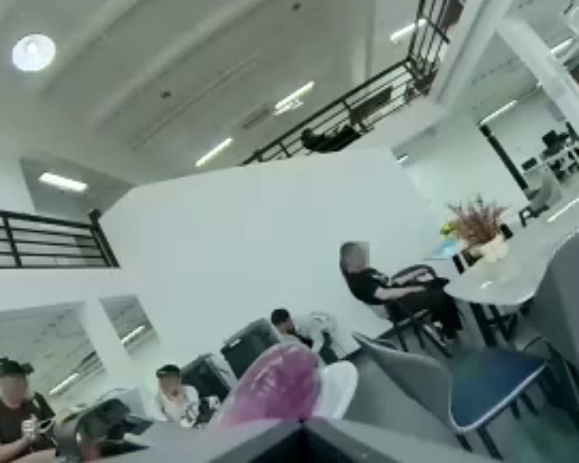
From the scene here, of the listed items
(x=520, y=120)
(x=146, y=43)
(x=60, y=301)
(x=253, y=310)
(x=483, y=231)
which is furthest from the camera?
(x=520, y=120)

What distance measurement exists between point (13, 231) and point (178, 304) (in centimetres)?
231.4

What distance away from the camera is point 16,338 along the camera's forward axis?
11.968ft

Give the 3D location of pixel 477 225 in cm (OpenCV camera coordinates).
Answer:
(67.8, -3.5, 106.4)

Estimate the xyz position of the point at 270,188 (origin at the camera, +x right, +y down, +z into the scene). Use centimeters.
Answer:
(-24.6, -54.5, 410.7)

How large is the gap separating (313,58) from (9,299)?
7990 mm

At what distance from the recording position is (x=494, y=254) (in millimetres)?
1051

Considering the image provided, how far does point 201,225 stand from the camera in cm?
423.9

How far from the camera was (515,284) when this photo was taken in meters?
0.74

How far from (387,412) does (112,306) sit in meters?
3.92

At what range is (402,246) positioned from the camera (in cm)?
369.7

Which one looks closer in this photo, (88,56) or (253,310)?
(253,310)

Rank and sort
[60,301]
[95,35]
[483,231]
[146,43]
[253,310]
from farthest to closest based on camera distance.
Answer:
[146,43], [95,35], [253,310], [60,301], [483,231]

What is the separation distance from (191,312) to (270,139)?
18.752 feet

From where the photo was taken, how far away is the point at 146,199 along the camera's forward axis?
174.84 inches

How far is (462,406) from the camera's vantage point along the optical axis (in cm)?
88.1

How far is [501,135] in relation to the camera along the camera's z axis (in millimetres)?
7496

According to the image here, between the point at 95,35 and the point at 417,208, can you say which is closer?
the point at 417,208

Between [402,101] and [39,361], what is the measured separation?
832.7 centimetres

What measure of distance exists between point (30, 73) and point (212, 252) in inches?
174.52

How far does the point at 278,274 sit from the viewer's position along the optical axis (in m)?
3.97

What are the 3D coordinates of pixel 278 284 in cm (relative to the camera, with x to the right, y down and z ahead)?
(-13.6, 65.9, 395.4)

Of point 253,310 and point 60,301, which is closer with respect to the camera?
point 60,301
